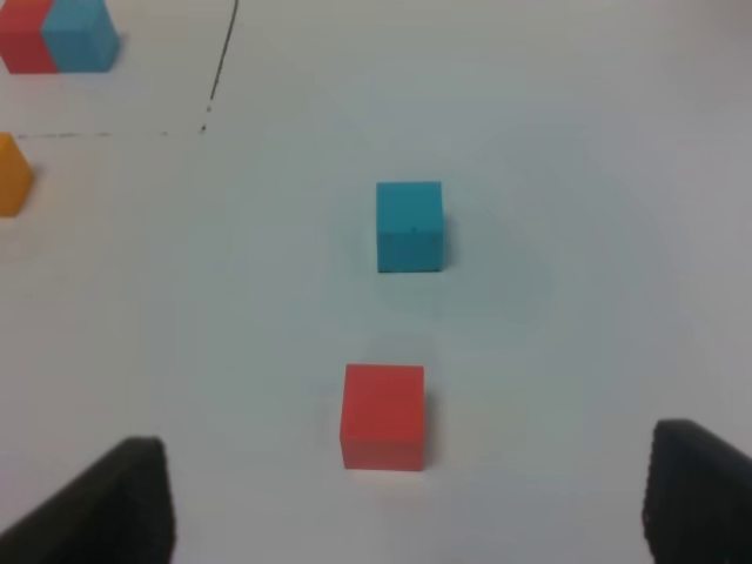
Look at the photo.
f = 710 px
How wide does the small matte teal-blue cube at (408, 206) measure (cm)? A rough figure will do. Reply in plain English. The width of the small matte teal-blue cube at (408, 206) is 4cm.
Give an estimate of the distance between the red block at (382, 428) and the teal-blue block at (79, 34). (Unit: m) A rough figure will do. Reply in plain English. In the real scene, the red block at (382, 428) and the teal-blue block at (79, 34) are separated by 0.38m, point to point.
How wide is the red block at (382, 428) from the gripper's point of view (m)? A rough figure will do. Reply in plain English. The real-world width of the red block at (382, 428) is close to 0.04m.
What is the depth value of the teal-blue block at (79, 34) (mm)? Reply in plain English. From the lens, the teal-blue block at (79, 34) is about 516mm away.
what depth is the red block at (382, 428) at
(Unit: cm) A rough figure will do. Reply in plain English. The red block at (382, 428) sits 32cm from the camera.
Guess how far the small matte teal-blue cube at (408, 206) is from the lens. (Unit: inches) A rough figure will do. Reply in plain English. Measured from the camera, the small matte teal-blue cube at (408, 206) is 16in away.
